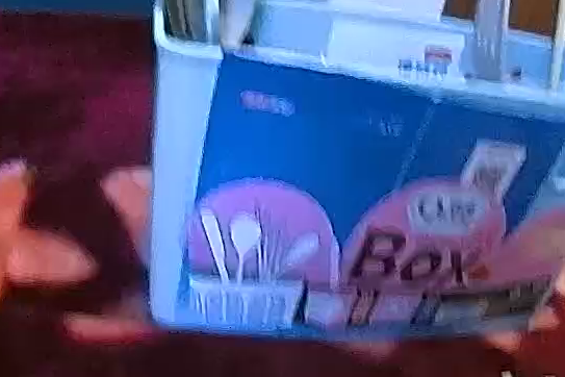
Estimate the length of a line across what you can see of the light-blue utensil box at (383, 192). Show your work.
Real span ≈ 13.2 cm
Edges: (380, 338), (387, 13)
Span in the image = √((387 − 380)² + (338 − 13)²) = 325 px
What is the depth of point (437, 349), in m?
0.267
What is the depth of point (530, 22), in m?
1.371
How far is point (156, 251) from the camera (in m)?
0.235
